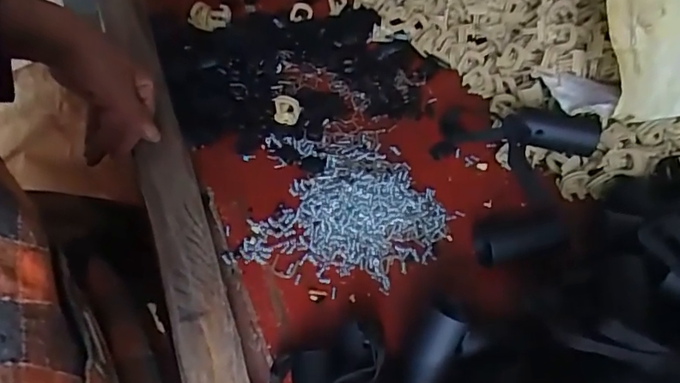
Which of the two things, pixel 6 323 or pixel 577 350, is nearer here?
pixel 6 323

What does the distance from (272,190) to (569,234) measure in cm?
23.1

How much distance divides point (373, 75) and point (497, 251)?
8.68 inches

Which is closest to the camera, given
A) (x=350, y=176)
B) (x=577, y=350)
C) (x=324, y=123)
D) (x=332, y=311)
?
(x=577, y=350)

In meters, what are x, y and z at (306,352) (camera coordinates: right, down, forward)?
(-0.022, 0.106, 0.335)

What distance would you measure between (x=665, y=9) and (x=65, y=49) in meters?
0.445

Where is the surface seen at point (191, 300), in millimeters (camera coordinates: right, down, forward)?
(-103, 76, 354)

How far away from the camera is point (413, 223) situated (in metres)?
0.409

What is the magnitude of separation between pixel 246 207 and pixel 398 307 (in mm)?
147

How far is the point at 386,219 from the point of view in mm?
406

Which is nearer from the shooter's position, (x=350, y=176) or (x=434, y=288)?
(x=434, y=288)

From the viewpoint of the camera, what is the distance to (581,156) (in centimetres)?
43.2

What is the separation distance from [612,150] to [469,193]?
11.7 cm

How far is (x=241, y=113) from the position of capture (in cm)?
46.8

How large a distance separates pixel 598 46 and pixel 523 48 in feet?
0.205

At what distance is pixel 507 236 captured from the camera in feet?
1.278

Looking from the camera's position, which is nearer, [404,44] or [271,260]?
[271,260]

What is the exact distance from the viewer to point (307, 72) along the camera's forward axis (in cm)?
51.3

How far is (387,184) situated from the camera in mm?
425

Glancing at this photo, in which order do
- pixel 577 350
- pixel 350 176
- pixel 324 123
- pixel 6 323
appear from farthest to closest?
pixel 324 123, pixel 350 176, pixel 577 350, pixel 6 323

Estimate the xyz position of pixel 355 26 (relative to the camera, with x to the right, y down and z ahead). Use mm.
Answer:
(17, -179, 556)

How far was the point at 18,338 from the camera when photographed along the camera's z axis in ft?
0.549

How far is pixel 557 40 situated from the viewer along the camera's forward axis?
1.511 ft
